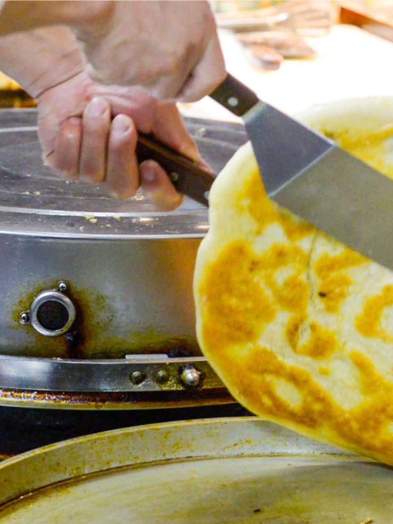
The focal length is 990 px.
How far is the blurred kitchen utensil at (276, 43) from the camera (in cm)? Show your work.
Endpoints: (239, 41), (310, 46)
Real size ≈ 30.9 cm
Apparent size = √((310 - 239)² + (46 - 41)²) = 71 px
Depth = focal length · real size / apparent size = 990 · 30.9 / 71 = 430.9 cm
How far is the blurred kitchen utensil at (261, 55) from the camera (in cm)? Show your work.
Endpoints: (246, 44), (279, 67)
Real size ≈ 16.4 cm
Apparent size = √((279 - 246)² + (67 - 44)²) = 40 px
Depth = focal length · real size / apparent size = 990 · 16.4 / 40 = 405.9 cm
